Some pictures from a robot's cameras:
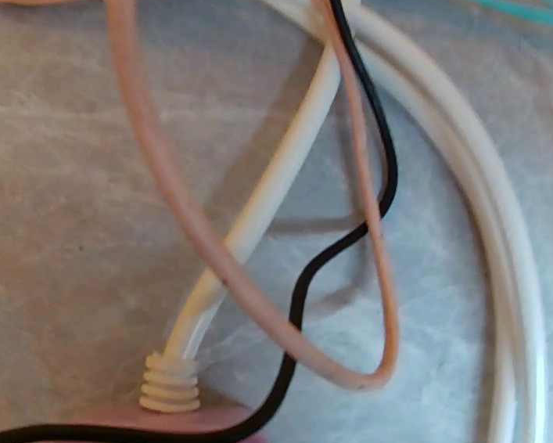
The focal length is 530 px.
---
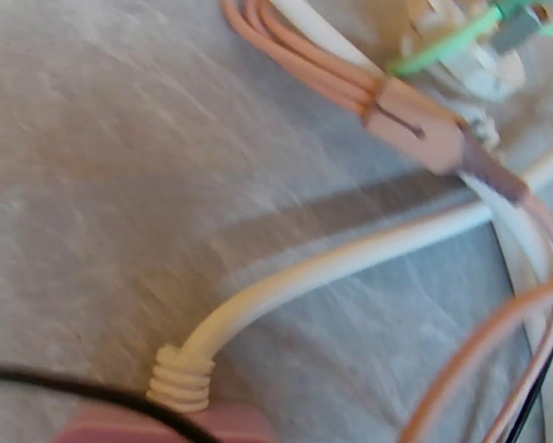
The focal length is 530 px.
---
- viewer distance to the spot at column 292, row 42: 129 millimeters
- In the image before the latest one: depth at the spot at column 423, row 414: 127 millimeters
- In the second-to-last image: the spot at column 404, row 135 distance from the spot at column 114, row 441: 109 millimeters
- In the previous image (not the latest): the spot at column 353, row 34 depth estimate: 143 millimeters
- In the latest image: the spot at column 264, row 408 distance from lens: 121 millimeters
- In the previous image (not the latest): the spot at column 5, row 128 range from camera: 135 millimeters
